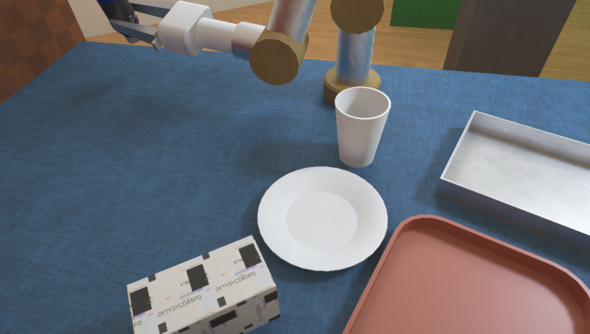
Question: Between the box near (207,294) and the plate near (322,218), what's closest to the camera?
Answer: box

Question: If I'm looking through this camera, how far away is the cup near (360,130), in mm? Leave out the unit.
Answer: 486

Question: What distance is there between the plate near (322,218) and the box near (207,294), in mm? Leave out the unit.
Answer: 187

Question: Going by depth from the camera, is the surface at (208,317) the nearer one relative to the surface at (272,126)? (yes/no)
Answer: yes

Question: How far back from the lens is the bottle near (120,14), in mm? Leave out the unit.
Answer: 639

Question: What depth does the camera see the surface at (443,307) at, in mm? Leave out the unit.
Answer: 394

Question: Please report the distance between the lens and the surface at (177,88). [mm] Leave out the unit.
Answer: 711

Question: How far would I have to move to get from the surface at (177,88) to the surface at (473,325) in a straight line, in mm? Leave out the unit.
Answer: 612

